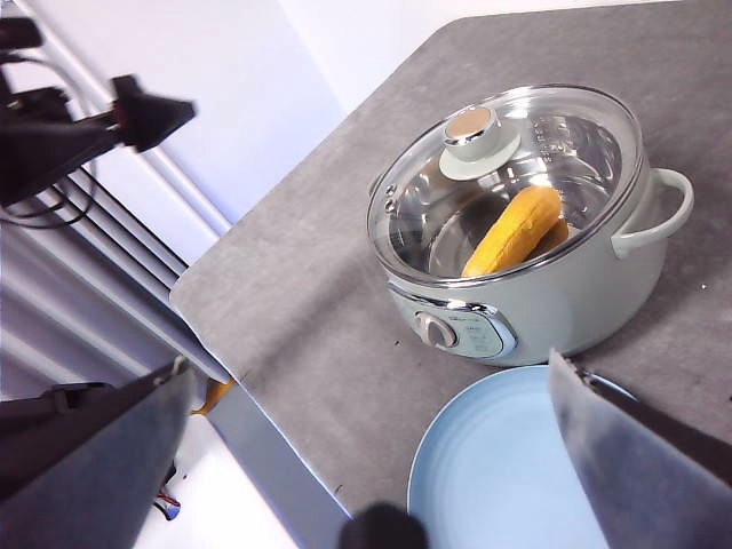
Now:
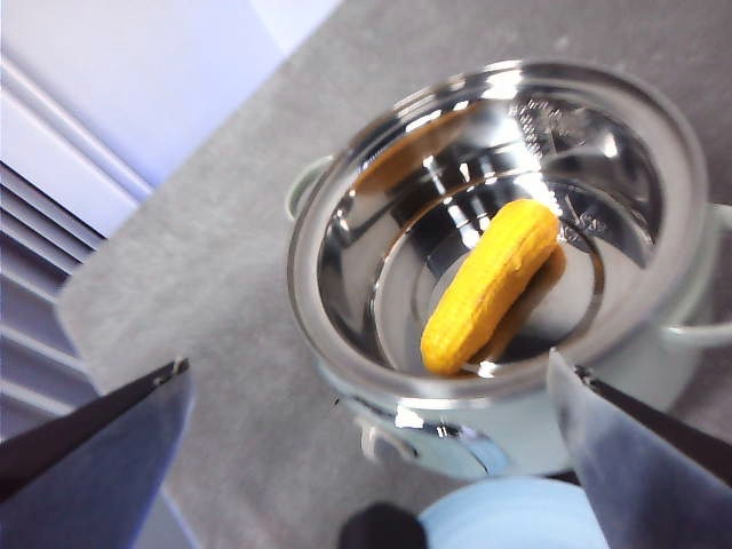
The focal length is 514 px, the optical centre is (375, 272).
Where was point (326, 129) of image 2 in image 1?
[389, 159]
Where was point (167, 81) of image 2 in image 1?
[250, 136]
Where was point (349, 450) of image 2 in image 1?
[406, 371]
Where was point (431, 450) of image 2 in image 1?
[466, 329]
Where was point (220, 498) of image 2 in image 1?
[308, 411]
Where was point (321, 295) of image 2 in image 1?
[393, 243]
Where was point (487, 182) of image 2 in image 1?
[512, 181]
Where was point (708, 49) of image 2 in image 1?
[685, 89]
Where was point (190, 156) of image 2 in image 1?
[278, 184]
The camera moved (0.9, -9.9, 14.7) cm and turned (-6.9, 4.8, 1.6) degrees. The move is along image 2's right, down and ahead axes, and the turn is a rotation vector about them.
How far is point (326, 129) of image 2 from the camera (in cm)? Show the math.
Same point in image 1: (389, 159)
Lens distortion: small
Corrected for the turn = (389, 159) rotated by (6.9, -4.8, -1.6) degrees = (341, 92)
Parallax in y = 92 - 129 = -37 px
Pixels from centre = 92 - 272 = -180 px
Depth = (focal length * move down - pixels from centre * move ahead) / parallax = (514 * (-9.9) - (-180) * 14.7) / (-37) = (-5088.6 - (-2646)) / (-37) = -2442.6 / (-37) = 66.0 cm
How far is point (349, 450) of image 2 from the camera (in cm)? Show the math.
Same point in image 1: (406, 371)
Lens distortion: small
Corrected for the turn = (406, 371) rotated by (6.9, -4.8, -1.6) degrees = (365, 308)
Parallax in y = 308 - 450 = -142 px
Pixels from centre = 308 - 272 = 36 px
Depth = (focal length * move down - pixels from centre * move ahead) / parallax = (514 * (-9.9) - 36 * 14.7) / (-142) = (-5088.6 - 529.2) / (-142) = -5617.8 / (-142) = 39.6 cm
